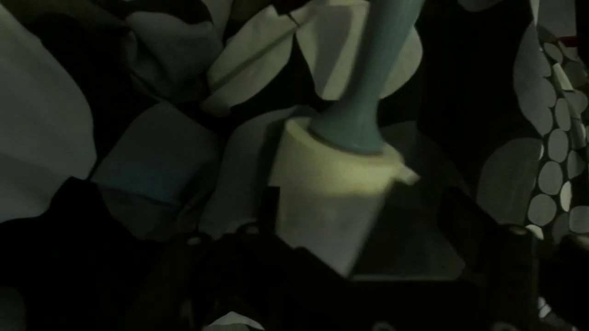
Which has the lower depth value, pixel x=565, y=53 or the lint roller located at x=331, y=184? Answer in a sentence.
Answer: The lint roller located at x=331, y=184 is nearer.
depth of the blue-grey handle located at x=375, y=68
Answer in a sentence.
Answer: It's roughly 14.5 cm from the lens.
Can you measure the lint roller located at x=331, y=184 to the blue-grey handle located at x=375, y=68? Tell me briefly.
Answer: Approximately 5.5 cm.
